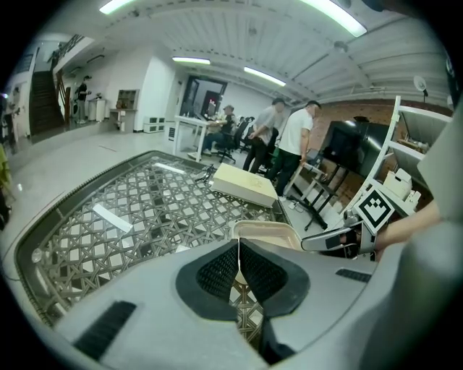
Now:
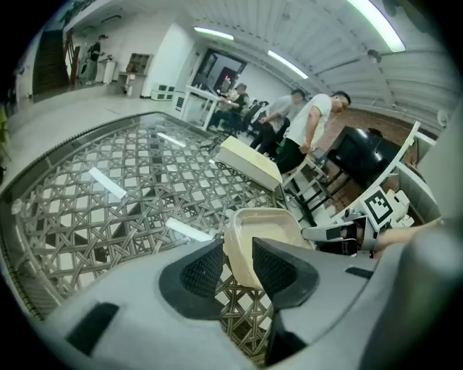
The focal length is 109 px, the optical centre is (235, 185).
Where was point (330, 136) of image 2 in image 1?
[320, 135]
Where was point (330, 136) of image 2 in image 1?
[319, 135]
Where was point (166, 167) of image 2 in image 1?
[168, 207]
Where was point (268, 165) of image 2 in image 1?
[261, 185]
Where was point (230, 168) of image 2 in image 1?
[226, 195]
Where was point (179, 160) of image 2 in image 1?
[179, 198]
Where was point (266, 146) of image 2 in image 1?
[260, 159]
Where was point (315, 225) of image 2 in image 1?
[325, 225]
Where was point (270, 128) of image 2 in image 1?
[260, 142]
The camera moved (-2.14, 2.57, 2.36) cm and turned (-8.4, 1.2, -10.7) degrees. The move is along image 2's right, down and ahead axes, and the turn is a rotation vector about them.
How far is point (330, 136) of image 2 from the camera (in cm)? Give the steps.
In image 1: (319, 135)
Lens distortion: too large to triangulate
Depth by eye: about 204.8 cm
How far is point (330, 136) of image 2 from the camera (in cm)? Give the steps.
In image 1: (319, 135)
Lens distortion: too large to triangulate
Depth by eye: about 206.7 cm
